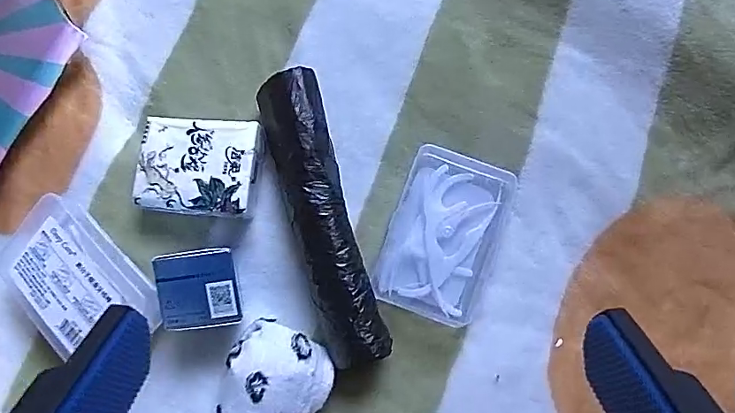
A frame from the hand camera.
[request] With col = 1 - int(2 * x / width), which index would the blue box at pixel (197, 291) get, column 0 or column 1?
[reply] column 1
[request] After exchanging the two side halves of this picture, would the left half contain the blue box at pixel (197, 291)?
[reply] no
